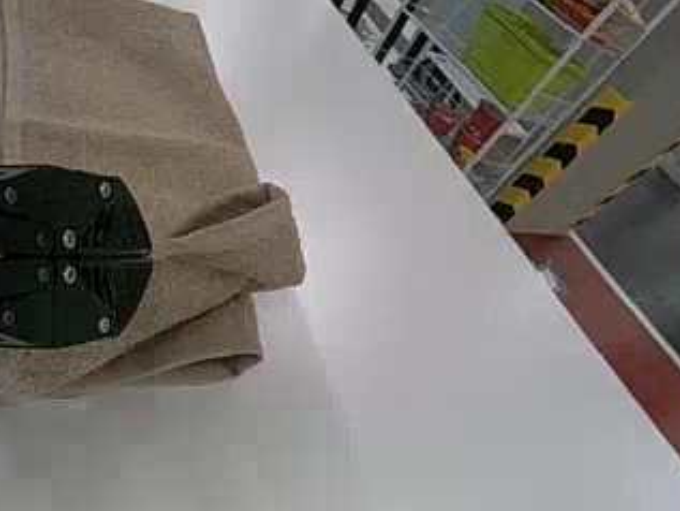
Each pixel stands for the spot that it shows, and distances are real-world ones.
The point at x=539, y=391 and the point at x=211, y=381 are 28.2 cm apart.
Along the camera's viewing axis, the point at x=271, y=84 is 51.4 cm out.
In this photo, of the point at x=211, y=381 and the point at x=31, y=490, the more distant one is the point at x=211, y=381.
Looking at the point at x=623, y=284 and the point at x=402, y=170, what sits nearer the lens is the point at x=402, y=170.
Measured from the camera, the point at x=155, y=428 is 22.1 cm away.
